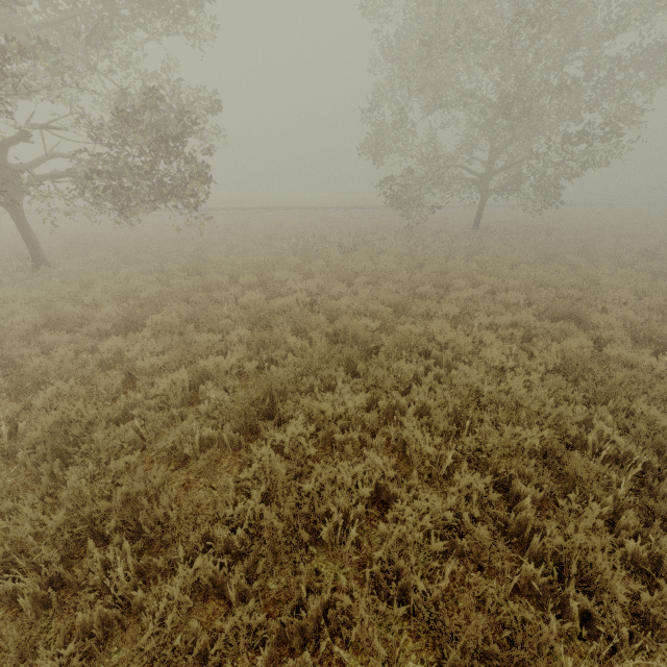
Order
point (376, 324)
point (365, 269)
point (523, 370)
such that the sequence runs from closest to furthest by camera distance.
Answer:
point (523, 370)
point (376, 324)
point (365, 269)

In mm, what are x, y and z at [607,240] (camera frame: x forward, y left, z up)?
(19641, -16111, 5493)

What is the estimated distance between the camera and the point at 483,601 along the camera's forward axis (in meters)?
2.96

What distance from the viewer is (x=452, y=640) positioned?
2689mm

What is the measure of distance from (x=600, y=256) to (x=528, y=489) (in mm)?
16089

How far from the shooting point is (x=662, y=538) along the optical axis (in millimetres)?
3379

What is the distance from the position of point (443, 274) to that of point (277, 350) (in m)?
7.80

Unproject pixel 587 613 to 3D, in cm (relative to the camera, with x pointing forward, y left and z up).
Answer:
(279, -212, -234)

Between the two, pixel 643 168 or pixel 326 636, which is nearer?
pixel 326 636

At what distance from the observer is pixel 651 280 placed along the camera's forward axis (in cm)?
1184

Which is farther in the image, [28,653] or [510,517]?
[510,517]

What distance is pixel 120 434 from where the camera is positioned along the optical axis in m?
4.32

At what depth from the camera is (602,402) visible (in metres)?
5.37

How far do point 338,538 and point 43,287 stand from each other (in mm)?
11550

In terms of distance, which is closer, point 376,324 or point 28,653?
point 28,653

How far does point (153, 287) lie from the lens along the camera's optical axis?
9125 mm

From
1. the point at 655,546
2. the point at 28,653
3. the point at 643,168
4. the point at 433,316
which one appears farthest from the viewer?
the point at 643,168

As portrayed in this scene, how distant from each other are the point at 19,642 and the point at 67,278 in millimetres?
11341

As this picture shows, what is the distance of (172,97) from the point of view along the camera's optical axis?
12102 mm

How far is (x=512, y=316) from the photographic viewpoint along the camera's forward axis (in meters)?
8.22

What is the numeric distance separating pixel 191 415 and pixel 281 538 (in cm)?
245

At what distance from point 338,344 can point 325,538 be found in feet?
14.0
